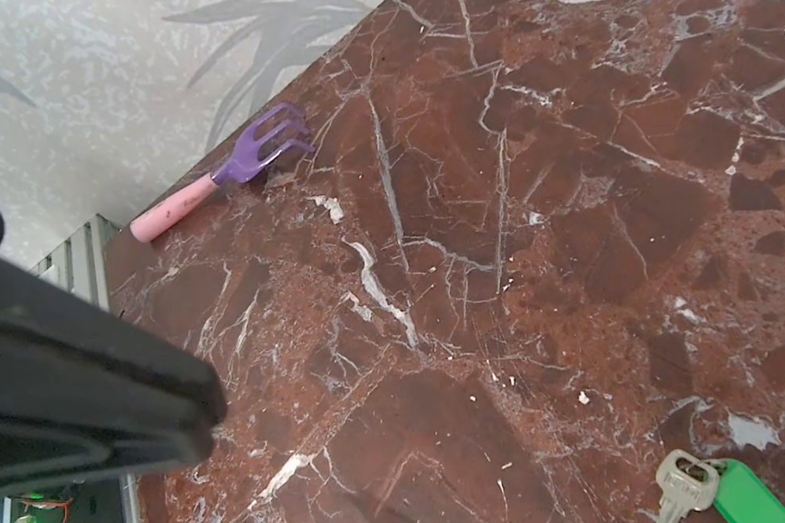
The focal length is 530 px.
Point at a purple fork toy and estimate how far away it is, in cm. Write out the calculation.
Location: (248, 162)
Edge pixels: (151, 208), (304, 123)
Size in pixels = √((304 - 151)² + (208 - 123)²) = 175 px
Real size ≈ 18.3 cm
Depth = focal length × real size / size in pixels = 530 × 18.3 / 175 = 55.4 cm
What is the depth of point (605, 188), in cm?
35.7
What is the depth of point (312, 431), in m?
0.358
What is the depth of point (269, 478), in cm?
35.4
